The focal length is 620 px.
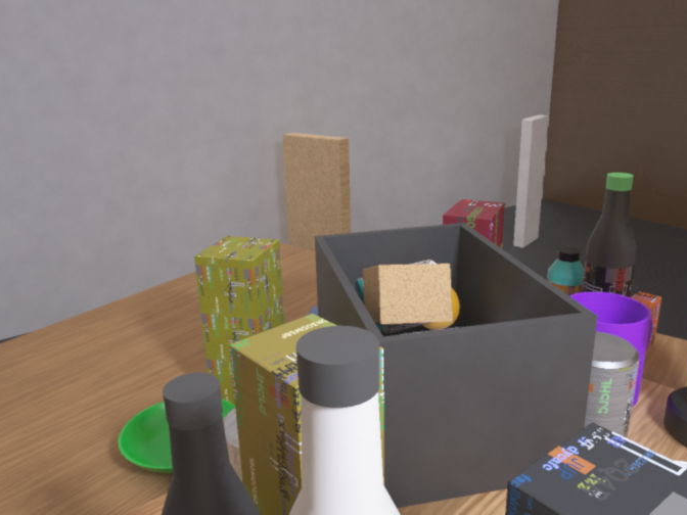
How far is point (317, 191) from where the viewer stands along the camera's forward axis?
2.63 metres

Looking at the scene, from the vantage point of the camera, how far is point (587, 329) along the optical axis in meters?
0.54

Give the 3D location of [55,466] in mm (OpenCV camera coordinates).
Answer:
(-295, 214, 629)

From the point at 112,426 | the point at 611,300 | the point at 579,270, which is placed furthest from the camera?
the point at 579,270

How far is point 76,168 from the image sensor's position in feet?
8.16

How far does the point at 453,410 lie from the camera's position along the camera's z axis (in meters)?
0.54

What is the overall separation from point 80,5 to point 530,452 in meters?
2.42

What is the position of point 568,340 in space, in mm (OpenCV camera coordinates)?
(197, 73, 539)

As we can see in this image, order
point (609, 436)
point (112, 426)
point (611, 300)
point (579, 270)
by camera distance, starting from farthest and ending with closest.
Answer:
1. point (579, 270)
2. point (611, 300)
3. point (112, 426)
4. point (609, 436)

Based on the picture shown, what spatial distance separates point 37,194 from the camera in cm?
242.6

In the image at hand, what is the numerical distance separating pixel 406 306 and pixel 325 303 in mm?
164

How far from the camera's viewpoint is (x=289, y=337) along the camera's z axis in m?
0.42

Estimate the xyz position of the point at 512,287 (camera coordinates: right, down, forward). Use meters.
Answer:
(0.184, 0.033, 0.672)

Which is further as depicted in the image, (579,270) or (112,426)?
(579,270)

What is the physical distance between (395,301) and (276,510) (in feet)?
0.79

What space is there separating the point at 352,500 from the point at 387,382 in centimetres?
29.1

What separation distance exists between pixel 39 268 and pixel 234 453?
232.5 cm

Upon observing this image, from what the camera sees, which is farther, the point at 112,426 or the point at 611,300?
the point at 611,300

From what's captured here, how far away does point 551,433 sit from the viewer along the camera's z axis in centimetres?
57.0

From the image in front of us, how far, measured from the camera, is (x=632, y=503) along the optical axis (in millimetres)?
273

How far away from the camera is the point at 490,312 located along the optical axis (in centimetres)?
73.6

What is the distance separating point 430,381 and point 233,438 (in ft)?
0.56
